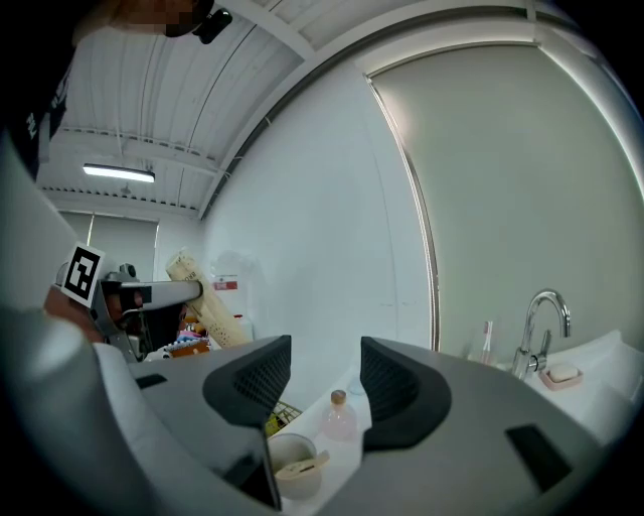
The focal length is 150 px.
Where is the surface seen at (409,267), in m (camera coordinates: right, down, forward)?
(0.257, 0.017, 0.426)

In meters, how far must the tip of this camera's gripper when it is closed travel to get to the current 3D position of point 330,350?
0.58

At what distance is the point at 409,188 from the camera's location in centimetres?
43.4

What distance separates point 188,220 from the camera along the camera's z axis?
2922 millimetres

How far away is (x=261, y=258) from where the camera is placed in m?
1.00

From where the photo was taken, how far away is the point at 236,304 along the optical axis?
3.353 feet

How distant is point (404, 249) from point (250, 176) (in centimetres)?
157.1

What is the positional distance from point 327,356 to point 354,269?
394 mm

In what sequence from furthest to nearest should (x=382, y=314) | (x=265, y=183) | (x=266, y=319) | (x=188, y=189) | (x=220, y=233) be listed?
(x=188, y=189) → (x=220, y=233) → (x=265, y=183) → (x=266, y=319) → (x=382, y=314)

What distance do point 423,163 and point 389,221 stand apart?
37.9 cm

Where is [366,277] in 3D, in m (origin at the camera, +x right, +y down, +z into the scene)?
(0.147, 0.054, 0.513)

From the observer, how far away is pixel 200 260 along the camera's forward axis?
3040mm

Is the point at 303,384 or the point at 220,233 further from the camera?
the point at 220,233

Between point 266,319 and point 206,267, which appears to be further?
point 206,267

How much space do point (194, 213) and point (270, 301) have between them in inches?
150.88

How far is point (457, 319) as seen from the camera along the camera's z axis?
428 millimetres

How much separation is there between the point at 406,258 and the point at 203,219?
14.422 feet

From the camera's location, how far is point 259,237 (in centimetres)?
104.8

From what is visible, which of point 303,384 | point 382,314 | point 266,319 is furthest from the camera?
point 266,319

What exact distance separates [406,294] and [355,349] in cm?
27.5

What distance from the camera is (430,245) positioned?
0.48 meters

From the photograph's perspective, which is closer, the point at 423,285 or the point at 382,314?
the point at 423,285

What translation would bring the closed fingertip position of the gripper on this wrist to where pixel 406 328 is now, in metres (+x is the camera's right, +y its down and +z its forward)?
(0.259, 0.150, 0.309)

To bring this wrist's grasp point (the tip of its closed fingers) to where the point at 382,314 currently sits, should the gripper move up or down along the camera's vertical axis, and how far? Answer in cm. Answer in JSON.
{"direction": "down", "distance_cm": 12.0}

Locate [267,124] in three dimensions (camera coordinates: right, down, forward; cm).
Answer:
(-62.4, -150.6, 127.5)

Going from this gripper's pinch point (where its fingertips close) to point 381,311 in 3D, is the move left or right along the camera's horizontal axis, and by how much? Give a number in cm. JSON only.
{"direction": "right", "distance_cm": 19.6}

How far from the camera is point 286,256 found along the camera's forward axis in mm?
815
